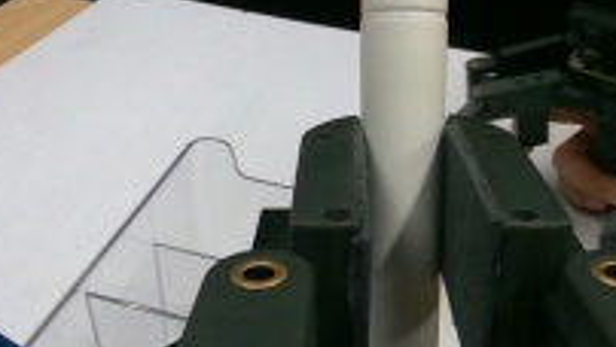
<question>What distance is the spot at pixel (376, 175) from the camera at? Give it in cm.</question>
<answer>11.2 centimetres</answer>
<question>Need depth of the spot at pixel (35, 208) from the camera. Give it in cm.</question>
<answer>38.7 centimetres</answer>
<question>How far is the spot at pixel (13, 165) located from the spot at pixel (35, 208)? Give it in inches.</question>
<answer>1.6 inches</answer>
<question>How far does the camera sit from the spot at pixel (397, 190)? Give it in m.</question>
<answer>0.110 metres</answer>
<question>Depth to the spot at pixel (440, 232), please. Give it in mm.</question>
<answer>114 millimetres</answer>
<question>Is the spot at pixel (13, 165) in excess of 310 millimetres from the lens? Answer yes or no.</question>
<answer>yes</answer>
